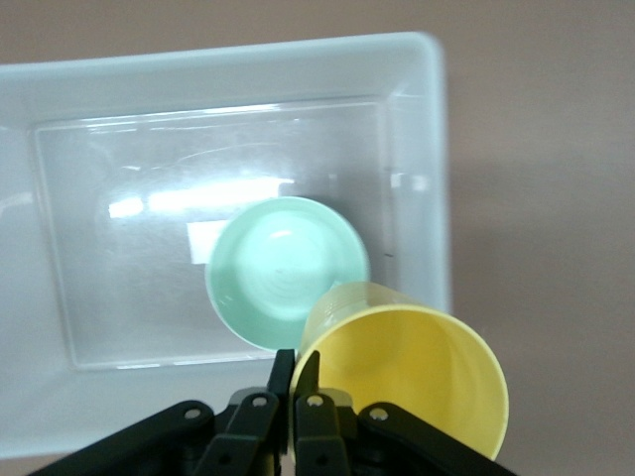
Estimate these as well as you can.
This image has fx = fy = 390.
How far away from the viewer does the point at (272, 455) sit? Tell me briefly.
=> It's about 10.8 centimeters away.
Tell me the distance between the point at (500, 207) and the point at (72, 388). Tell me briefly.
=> That's roughly 39.7 centimeters.
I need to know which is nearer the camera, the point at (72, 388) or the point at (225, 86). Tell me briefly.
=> The point at (225, 86) is closer to the camera.
